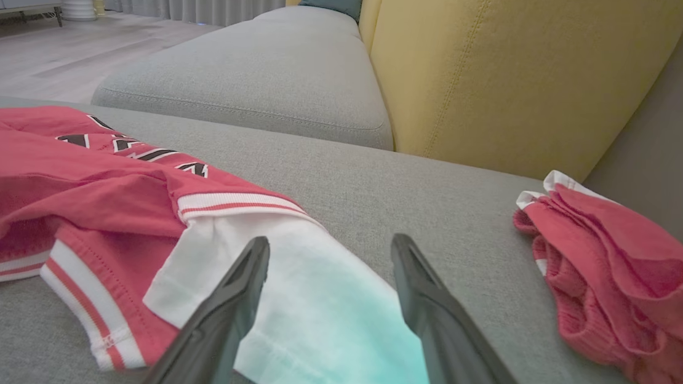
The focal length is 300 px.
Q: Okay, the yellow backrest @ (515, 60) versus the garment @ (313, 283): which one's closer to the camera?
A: the garment
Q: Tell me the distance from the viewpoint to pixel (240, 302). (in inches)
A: 3.1 in
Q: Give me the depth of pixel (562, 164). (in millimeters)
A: 504 mm
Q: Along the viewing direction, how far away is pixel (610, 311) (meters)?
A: 0.154 m
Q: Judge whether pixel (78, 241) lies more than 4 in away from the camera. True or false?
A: true
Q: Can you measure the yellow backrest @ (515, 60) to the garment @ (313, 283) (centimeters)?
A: 43.5 cm
